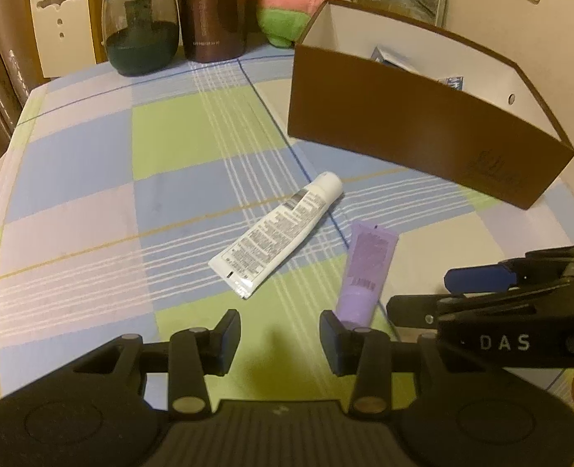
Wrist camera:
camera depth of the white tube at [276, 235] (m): 0.264
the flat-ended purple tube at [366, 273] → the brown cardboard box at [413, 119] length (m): 0.168
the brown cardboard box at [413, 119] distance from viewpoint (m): 0.282
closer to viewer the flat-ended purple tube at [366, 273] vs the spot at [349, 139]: flat-ended purple tube at [366, 273]
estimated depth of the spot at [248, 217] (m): 0.283
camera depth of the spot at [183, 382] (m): 0.068
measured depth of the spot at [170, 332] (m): 0.215
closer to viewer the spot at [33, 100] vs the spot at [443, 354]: spot at [443, 354]
